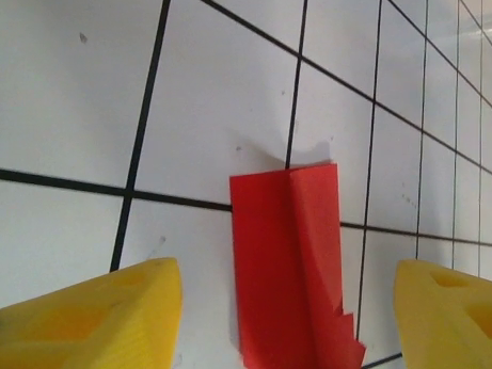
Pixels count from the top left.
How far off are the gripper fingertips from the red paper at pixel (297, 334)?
approx 16.5 cm
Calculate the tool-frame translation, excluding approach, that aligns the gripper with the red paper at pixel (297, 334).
right 0.8 cm; down 13.7 cm
